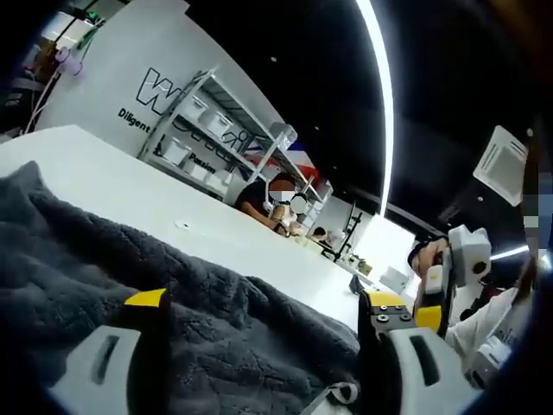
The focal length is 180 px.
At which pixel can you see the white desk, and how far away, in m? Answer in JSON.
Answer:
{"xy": [130, 190], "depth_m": 0.324}

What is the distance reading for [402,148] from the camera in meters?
2.550

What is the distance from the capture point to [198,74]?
1.920 meters

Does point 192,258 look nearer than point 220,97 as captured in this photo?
Yes

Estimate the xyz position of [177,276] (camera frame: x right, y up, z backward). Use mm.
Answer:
(-92, -66, -155)

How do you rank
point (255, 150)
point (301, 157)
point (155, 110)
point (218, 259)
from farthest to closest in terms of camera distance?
point (301, 157) > point (255, 150) > point (155, 110) > point (218, 259)

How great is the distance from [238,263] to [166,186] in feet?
1.439

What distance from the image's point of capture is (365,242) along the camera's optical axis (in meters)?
5.804

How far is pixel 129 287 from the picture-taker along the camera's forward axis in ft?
0.381

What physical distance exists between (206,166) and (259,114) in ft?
4.505

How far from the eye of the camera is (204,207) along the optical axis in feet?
2.200

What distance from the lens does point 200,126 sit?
1.774m

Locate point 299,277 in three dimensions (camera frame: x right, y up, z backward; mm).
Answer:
(90, -211, -538)

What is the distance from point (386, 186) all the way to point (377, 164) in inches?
20.83

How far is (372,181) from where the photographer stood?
13.885 ft

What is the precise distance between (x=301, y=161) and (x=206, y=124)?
3.277 m

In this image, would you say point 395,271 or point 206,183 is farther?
point 395,271

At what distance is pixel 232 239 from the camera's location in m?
0.515
